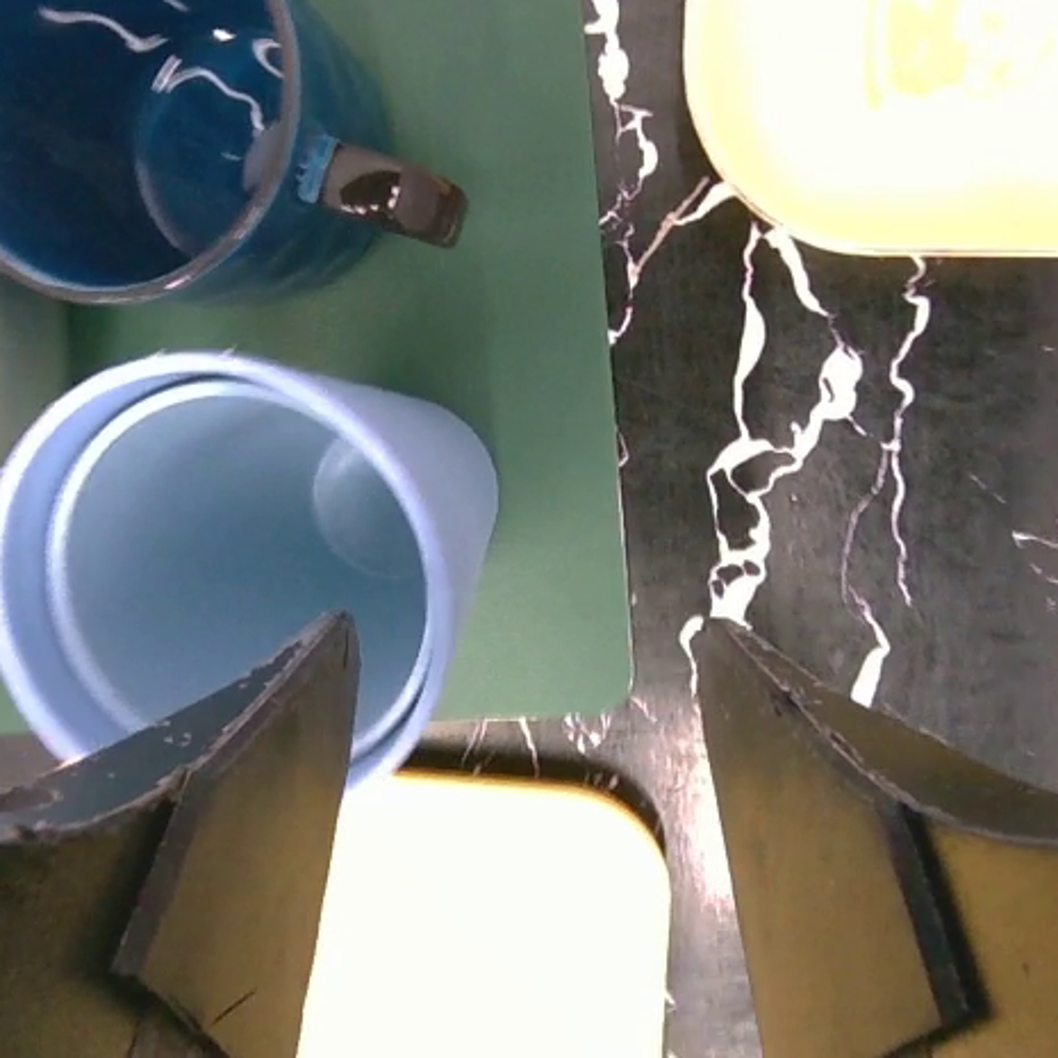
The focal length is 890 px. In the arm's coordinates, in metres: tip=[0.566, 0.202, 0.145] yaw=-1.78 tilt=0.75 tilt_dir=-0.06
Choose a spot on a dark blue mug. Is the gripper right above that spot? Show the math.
Dark blue mug: pixel (160, 130)
Spot straight below the gripper: (592, 530)
Offset right in the image ≈ -0.125 m
Offset up in the image ≈ 0.121 m
Image right, in the arm's axes = (cos(yaw), sin(yaw)) = (cos(-1.78), sin(-1.78)) = (-0.208, -0.978)
Image up, in the arm's axes = (-sin(yaw), cos(yaw)) = (0.978, -0.208)
Move = offset right × image right + offset up × image up = -0.125 × (-0.208, -0.978) + 0.121 × (0.978, -0.208) = (0.144, 0.097) m
New position = tip + move = (0.566, 0.202) + (0.144, 0.097) = (0.710, 0.299) m
Length of the move = √(0.144² + 0.097²) = 0.174 m
Lined up (within 0.02 m)? 0.174 ≥ 0.02, so no
